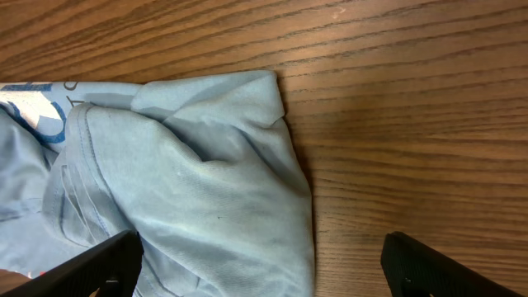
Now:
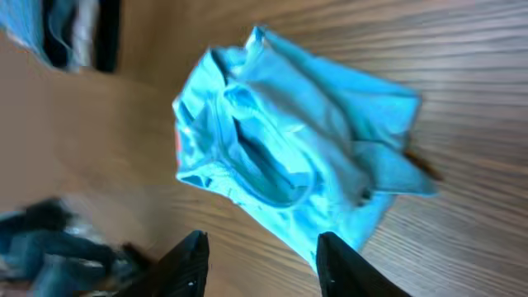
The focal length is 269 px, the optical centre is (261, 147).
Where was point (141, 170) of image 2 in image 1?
out of view
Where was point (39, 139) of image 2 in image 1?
out of view
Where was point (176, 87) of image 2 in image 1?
out of view
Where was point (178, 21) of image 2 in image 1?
out of view
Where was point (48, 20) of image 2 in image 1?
out of view
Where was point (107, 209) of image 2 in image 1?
out of view
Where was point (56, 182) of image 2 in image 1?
out of view
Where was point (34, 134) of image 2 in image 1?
out of view
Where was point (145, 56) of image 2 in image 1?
out of view
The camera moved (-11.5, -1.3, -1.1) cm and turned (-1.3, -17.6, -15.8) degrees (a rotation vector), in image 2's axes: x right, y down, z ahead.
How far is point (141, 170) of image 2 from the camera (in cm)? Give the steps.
Match in image 1: out of view, so can't triangulate
Depth by eye ≈ 52.0 cm
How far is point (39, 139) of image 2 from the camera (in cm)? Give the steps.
Match in image 1: out of view, so can't triangulate
Depth by eye ≈ 81.5 cm
